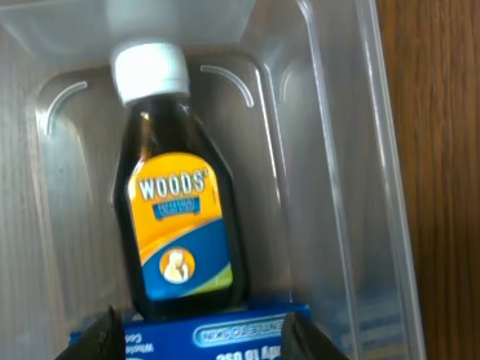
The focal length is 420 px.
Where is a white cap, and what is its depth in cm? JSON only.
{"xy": [148, 62], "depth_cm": 17.3}
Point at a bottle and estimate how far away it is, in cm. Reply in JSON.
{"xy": [174, 180], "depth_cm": 16.9}
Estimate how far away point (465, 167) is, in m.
0.212
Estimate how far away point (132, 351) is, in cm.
16.7
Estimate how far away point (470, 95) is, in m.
0.212
